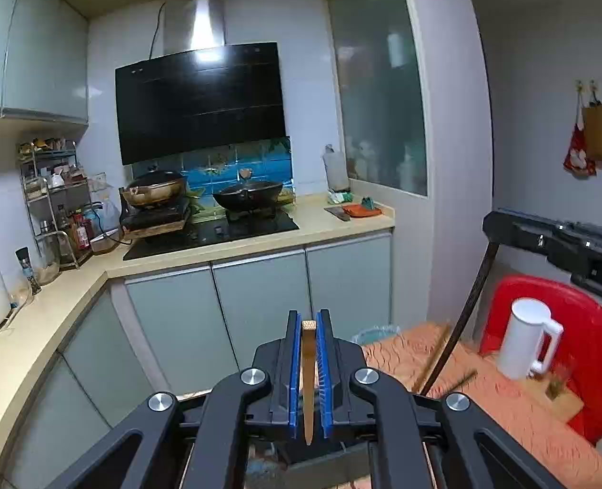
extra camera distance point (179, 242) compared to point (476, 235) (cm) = 16
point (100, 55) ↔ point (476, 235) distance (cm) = 208
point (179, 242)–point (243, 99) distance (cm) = 75
